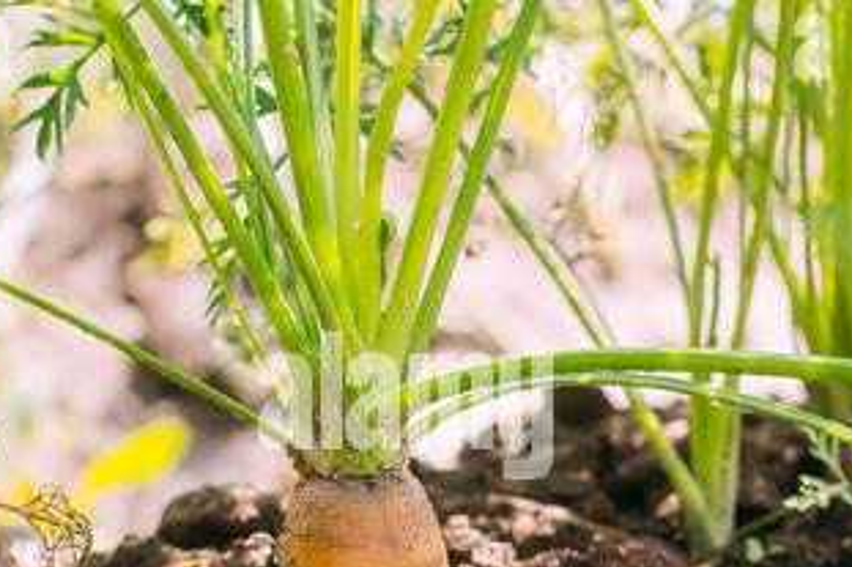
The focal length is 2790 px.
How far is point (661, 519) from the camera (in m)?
0.76
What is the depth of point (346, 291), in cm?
61.7
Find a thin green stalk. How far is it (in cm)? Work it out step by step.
Location: (604, 341)
Opposite edges: (417, 89), (713, 538)
Size in pixels = sqrt((713 - 417)**2 + (538 - 89)**2) = 538 px
True size ~ 14.0 cm
Distance = focal length * true size / size in pixels = 2790 * 14.0 / 538 = 72.6 cm
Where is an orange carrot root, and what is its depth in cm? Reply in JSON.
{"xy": [362, 554], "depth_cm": 61.5}
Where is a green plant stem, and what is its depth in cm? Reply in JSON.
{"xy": [108, 341], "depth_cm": 60.5}
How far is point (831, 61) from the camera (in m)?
0.76
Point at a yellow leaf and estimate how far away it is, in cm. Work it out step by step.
Location: (138, 458)
Opposite edges: (78, 497), (190, 428)
Size in pixels = sqrt((190 - 78)**2 + (497 - 428)**2) = 132 px
True size ~ 4.4 cm
Distance = focal length * true size / size in pixels = 2790 * 4.4 / 132 = 93.0 cm
